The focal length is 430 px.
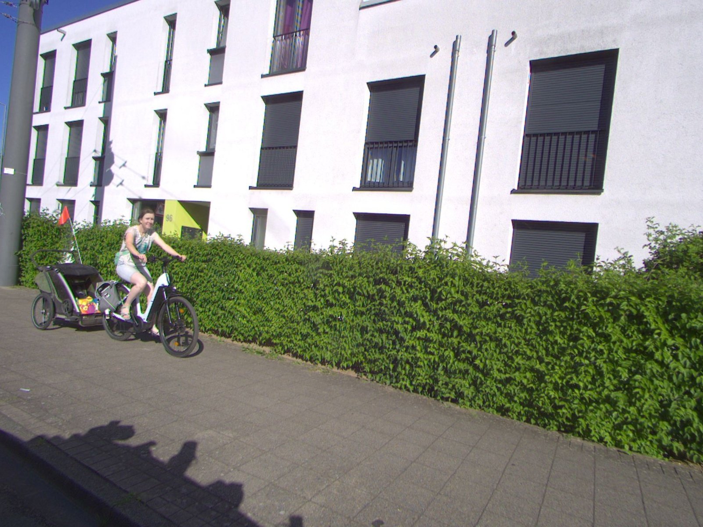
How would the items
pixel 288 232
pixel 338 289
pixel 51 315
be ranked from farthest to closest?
pixel 288 232 > pixel 51 315 > pixel 338 289

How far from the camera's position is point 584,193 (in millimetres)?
7305

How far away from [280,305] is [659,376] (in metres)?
4.52

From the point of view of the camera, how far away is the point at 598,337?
3938 mm

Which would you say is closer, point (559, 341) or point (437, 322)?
point (559, 341)

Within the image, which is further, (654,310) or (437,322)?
(437,322)

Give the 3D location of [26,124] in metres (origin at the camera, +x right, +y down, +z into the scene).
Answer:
(-7.33, -3.02, 10.16)

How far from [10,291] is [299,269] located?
7.60m

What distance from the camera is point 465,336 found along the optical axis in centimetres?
468

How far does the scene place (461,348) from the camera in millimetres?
4661

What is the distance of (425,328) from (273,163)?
7.76 metres

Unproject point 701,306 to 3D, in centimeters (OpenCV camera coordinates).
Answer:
(288, 34, 345)

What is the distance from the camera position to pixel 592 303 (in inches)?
156

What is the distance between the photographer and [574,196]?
7.41m

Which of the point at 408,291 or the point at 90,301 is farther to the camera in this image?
the point at 90,301

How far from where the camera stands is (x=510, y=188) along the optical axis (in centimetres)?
799

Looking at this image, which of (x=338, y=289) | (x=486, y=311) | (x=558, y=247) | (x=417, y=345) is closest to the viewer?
(x=486, y=311)

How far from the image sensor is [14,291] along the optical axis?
31.7ft

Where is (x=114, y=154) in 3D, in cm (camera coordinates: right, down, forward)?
(-800, -355, 1510)

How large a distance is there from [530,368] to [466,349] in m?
0.66

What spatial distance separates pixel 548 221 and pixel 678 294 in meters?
4.04

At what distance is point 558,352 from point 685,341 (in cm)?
102

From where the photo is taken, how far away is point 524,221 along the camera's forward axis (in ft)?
25.9
